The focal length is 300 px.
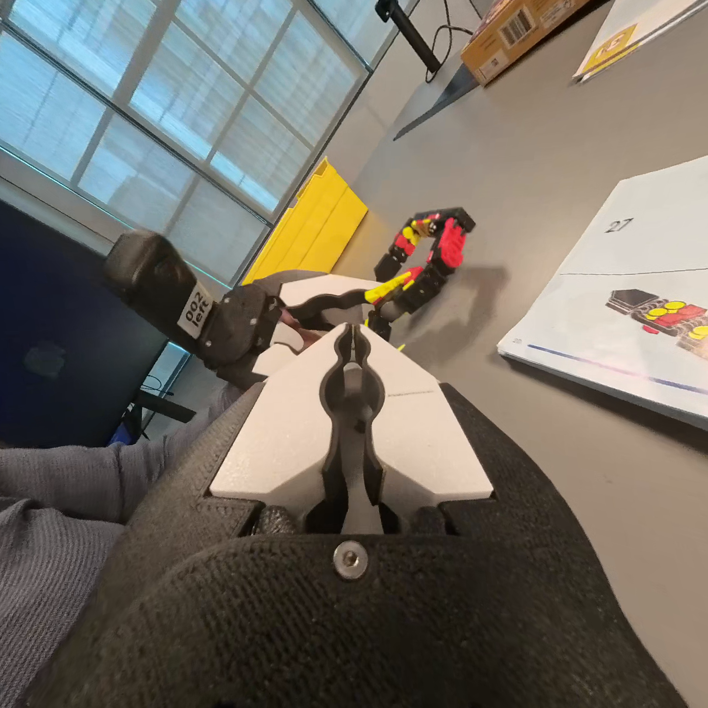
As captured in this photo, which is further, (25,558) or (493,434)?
(25,558)

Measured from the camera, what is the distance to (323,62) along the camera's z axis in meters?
2.440

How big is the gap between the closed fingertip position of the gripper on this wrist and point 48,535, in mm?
327

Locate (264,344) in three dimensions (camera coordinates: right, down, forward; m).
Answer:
(-0.068, -0.007, 0.226)

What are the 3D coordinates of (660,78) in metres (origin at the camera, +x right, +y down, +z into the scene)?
(0.163, -0.146, 0.157)

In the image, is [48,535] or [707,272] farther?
[48,535]

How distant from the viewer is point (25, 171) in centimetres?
219.3

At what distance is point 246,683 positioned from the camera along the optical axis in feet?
0.126

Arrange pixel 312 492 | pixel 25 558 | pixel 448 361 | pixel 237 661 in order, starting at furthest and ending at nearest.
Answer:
1. pixel 25 558
2. pixel 448 361
3. pixel 312 492
4. pixel 237 661

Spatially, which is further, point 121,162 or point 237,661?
point 121,162

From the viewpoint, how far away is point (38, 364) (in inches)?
53.30

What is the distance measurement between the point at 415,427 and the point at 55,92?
3528 millimetres

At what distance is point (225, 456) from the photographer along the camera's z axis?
0.239 feet

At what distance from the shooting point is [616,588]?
0.083 m

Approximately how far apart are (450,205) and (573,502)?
0.261 metres

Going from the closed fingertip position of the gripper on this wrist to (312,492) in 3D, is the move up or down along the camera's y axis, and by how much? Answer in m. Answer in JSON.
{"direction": "down", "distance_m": 0.046}

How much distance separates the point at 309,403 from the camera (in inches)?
3.47

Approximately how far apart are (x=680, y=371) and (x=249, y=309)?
0.768 feet

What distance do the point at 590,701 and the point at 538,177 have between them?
24.5 centimetres

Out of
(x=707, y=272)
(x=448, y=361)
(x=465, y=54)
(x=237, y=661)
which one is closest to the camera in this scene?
(x=237, y=661)

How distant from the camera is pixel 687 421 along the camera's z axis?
8.6cm

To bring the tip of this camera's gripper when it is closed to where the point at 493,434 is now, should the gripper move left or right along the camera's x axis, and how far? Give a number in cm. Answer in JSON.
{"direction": "right", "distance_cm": 3.7}

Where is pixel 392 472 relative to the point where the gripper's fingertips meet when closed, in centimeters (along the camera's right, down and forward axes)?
(0.9, 4.1, -8.4)

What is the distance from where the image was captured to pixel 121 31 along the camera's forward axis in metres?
2.100

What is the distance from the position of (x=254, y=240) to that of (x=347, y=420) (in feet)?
9.698

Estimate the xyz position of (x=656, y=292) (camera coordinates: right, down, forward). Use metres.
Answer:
(0.105, -0.021, 0.103)

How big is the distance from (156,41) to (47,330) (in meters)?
2.330
